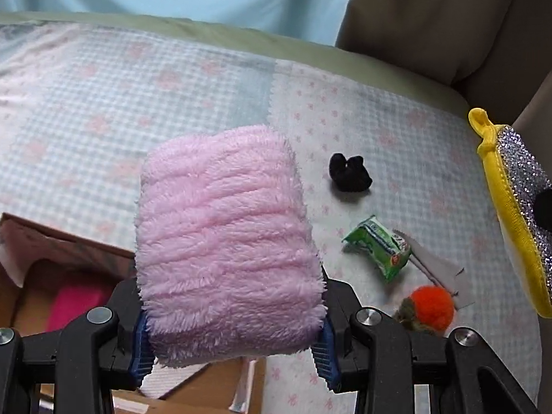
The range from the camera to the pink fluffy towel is 8 cm.
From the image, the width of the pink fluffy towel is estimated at 5 cm.
